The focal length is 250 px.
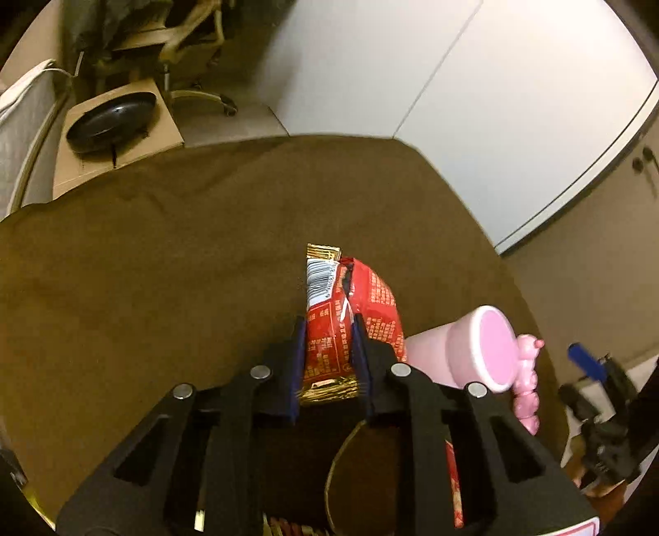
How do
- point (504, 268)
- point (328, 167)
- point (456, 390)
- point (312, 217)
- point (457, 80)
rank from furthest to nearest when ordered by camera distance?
point (457, 80) > point (504, 268) > point (328, 167) > point (312, 217) > point (456, 390)

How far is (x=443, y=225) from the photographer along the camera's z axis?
262 mm

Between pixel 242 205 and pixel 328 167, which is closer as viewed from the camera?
pixel 242 205

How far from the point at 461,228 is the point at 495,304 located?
10.2cm

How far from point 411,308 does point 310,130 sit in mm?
903

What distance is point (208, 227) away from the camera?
0.473 feet

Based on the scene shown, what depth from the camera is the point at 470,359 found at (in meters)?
0.10

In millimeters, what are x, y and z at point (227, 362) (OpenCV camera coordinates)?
(-50, 50, 113)

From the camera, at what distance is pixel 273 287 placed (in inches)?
5.67

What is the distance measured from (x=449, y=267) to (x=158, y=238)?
0.24m

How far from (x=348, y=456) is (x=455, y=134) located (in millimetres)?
589

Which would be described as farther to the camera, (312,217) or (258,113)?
(258,113)

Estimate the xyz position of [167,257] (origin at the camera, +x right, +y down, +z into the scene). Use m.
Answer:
(-0.091, -0.003, 0.124)

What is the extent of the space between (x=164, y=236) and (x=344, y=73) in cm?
79.0

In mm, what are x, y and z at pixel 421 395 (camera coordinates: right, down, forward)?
(28, 40, 65)

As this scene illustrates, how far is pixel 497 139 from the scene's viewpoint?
0.38m

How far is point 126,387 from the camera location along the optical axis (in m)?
0.08

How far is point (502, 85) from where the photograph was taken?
1.015 feet

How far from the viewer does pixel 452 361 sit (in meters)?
0.11

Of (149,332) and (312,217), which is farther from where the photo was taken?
(312,217)

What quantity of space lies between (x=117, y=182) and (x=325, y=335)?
0.17 m

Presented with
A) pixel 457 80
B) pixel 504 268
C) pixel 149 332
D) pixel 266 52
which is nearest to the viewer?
pixel 149 332

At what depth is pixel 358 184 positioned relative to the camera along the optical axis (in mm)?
228
